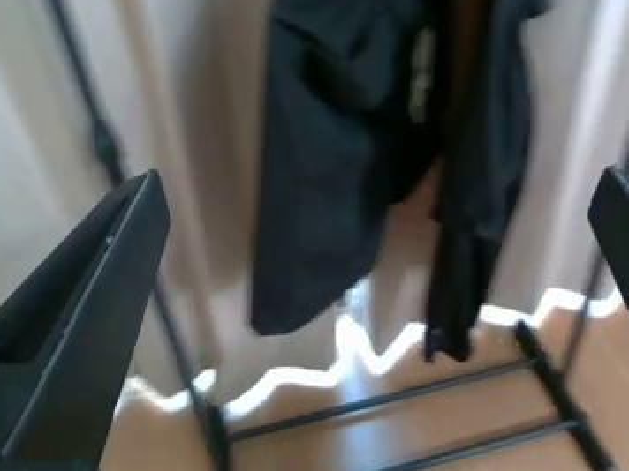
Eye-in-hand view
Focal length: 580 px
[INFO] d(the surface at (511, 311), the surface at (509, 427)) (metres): 0.29
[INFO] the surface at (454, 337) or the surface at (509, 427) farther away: surface at (509, 427)
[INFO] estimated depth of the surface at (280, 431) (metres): 1.33
